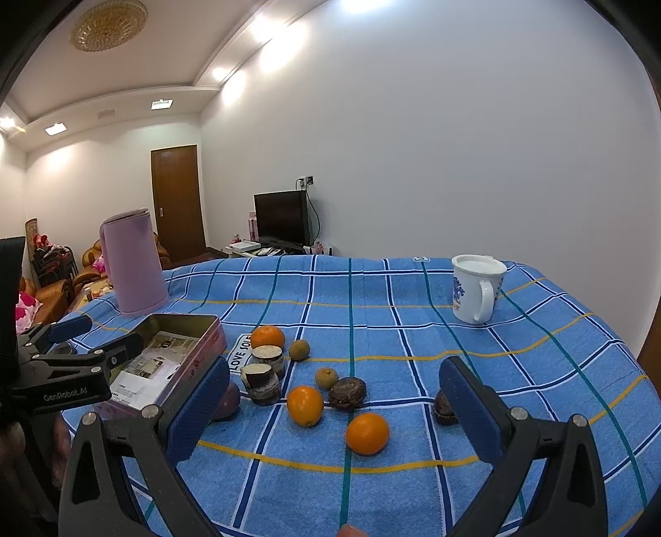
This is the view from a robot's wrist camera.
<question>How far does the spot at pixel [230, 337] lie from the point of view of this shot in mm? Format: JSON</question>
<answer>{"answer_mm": 372}</answer>
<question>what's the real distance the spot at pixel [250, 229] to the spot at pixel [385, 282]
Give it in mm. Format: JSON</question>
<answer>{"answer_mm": 2498}</answer>
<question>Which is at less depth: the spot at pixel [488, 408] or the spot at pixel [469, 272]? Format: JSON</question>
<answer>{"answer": "spot at pixel [488, 408]"}</answer>
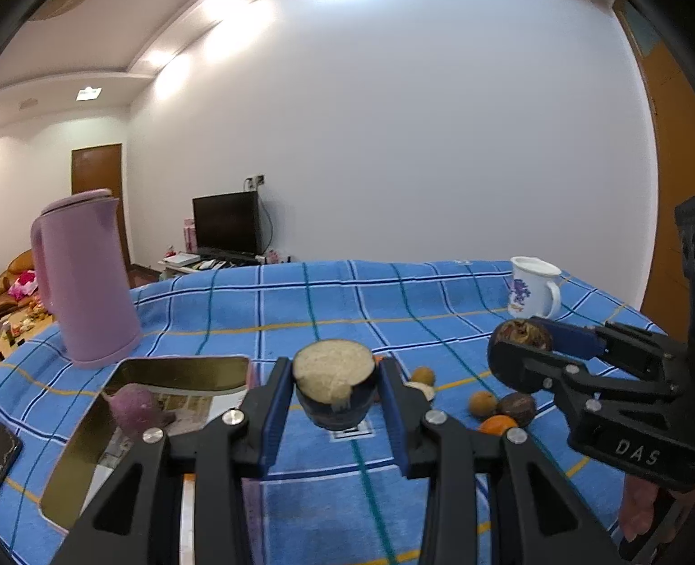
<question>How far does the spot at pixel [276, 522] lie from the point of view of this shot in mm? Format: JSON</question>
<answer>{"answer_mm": 125}</answer>
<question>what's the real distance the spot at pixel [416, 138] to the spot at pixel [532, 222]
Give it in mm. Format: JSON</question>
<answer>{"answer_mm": 722}</answer>
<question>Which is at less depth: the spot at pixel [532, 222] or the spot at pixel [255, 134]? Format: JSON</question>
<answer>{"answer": "spot at pixel [532, 222]"}</answer>
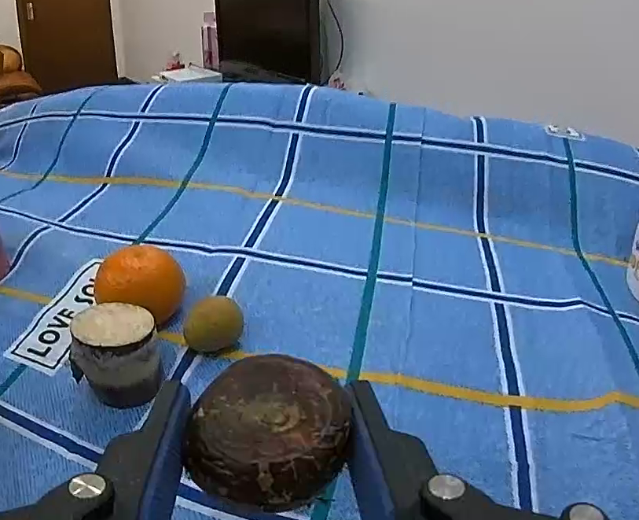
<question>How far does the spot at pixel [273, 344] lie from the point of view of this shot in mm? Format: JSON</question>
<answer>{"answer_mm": 231}</answer>
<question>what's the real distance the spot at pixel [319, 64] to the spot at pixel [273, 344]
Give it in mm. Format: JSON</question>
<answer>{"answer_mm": 1749}</answer>
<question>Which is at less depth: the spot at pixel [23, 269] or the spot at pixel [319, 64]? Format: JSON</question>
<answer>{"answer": "spot at pixel [23, 269]"}</answer>
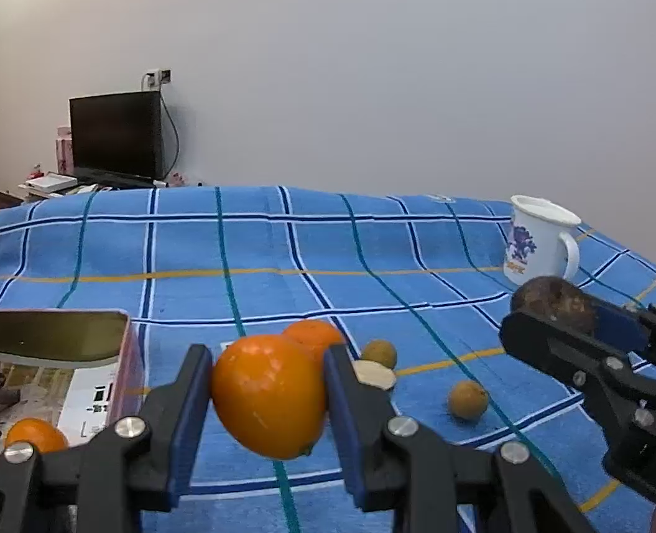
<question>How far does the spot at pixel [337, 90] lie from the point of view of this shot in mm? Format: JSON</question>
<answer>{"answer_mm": 1364}</answer>
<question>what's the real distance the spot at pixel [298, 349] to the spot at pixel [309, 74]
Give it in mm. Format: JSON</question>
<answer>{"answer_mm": 1487}</answer>
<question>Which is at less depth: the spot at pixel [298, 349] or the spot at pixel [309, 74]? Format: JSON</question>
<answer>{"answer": "spot at pixel [298, 349]"}</answer>
